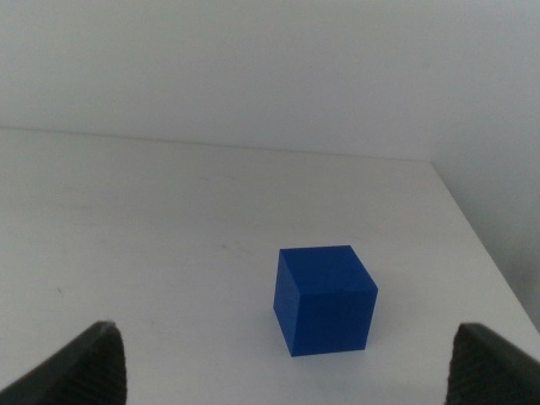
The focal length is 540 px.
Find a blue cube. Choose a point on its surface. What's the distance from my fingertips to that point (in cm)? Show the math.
Where the fingertips would meet: pixel (292, 356), depth ≈ 11.9 cm
Blue cube: pixel (324, 299), depth ≈ 32.6 cm
Ahead = object depth - fingertip depth = 32.6 - 11.9 = 20.7 cm
Right of the fingertips ≈ 3.1 cm
Down from the fingertips ≈ 2.1 cm
Total distance = √(ahead² + right² + down²) = √(20.7² + 3.1² + 2.1²) = 21.0 cm
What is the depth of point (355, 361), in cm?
34.9
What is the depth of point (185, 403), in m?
0.306
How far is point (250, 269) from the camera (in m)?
0.427
